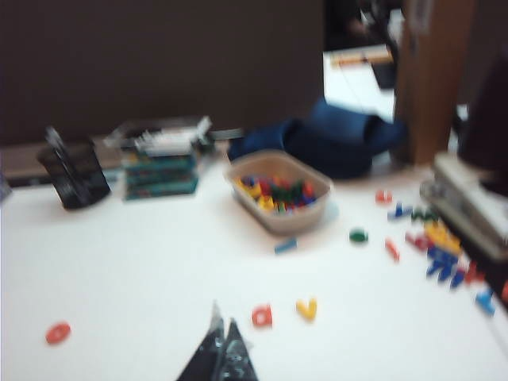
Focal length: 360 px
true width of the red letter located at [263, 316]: 23 millimetres.
